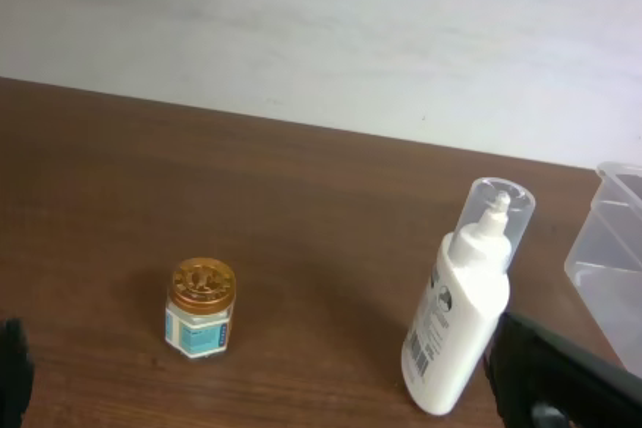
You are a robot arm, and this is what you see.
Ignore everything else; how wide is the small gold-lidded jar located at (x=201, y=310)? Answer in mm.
37 millimeters

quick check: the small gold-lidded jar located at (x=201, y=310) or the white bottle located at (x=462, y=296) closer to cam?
the white bottle

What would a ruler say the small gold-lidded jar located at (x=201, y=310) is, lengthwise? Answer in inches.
2.4 inches

